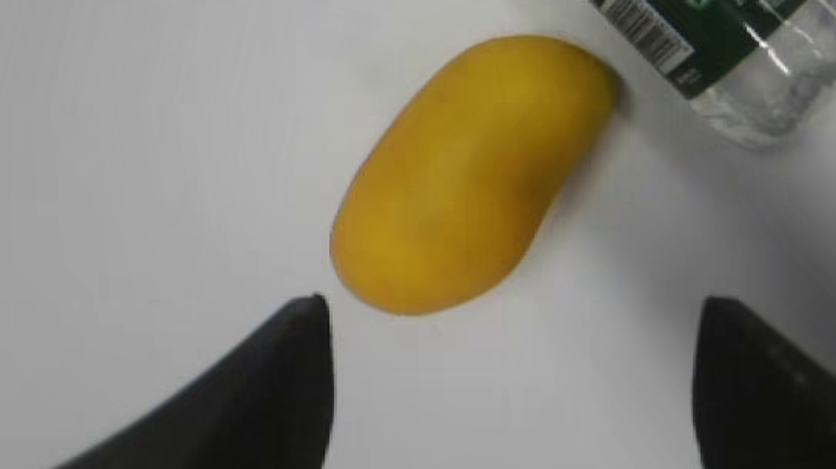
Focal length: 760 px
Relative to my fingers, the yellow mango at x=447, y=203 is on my left.
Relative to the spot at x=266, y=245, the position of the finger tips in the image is lower.
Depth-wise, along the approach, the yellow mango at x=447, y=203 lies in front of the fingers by 4.8 inches.
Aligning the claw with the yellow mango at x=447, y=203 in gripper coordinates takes 0.7 inches to the left and 1.1 inches down.
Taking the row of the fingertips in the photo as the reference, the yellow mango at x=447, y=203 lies above it.
